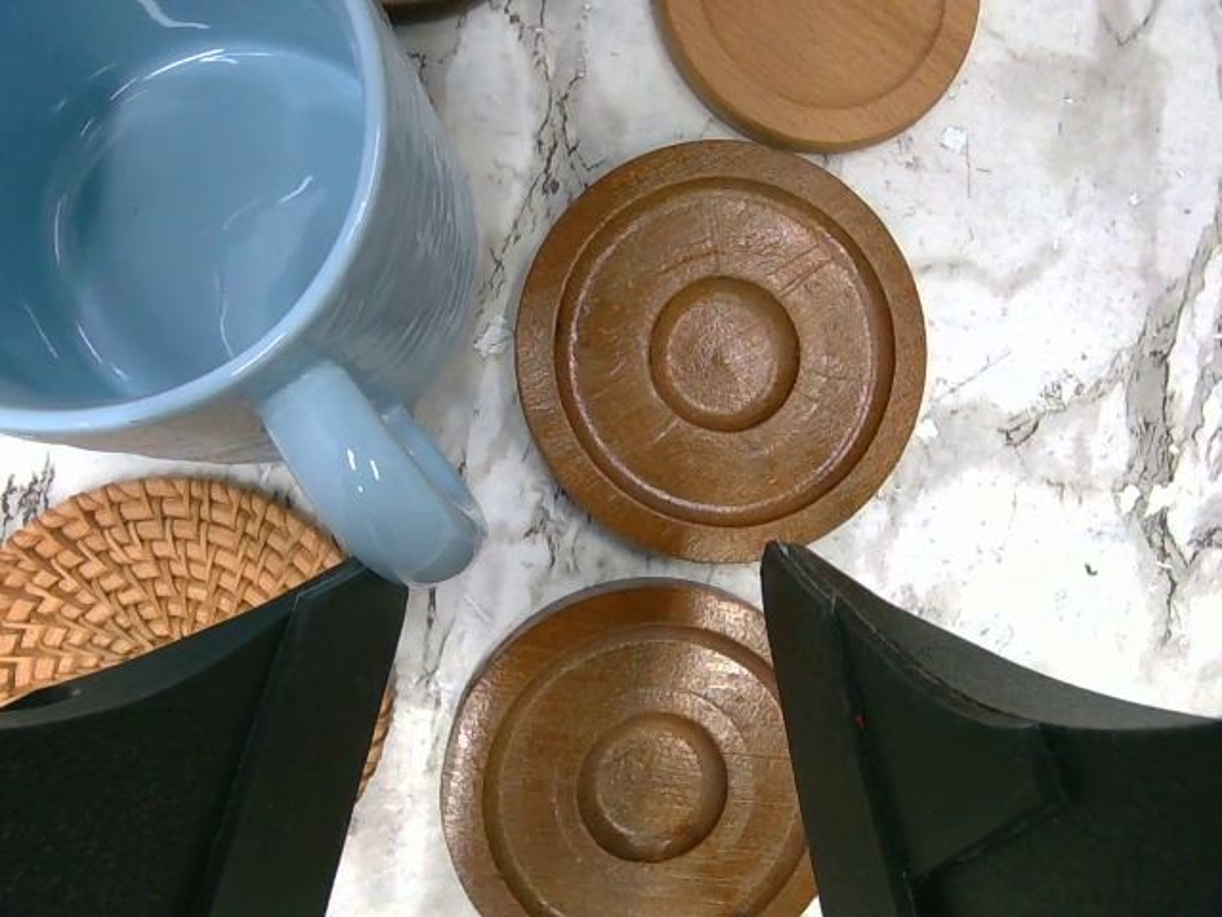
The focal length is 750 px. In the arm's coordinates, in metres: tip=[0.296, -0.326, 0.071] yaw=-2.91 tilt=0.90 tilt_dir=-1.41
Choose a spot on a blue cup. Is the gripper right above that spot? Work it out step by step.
Blue cup: pixel (239, 218)
Going straight down, the gripper lands at: (571, 540)
Offset right in the image ~ -0.081 m
Offset up in the image ~ 0.080 m
Image right, in the arm's axes = (cos(yaw), sin(yaw)) = (cos(-2.91), sin(-2.91)) = (-0.973, -0.230)
Image up, in the arm's axes = (-sin(yaw), cos(yaw)) = (0.230, -0.973)
Move = offset right * image right + offset up * image up = -0.081 * (-0.973, -0.230) + 0.080 * (0.230, -0.973) = (0.097, -0.059) m
Goal = tip + move = (0.296, -0.326) + (0.097, -0.059) = (0.393, -0.385) m
Length of the move = sqrt(0.097**2 + (-0.059)**2) = 0.114 m
Lined up (within 0.02 m)? 0.114 >= 0.02, so no
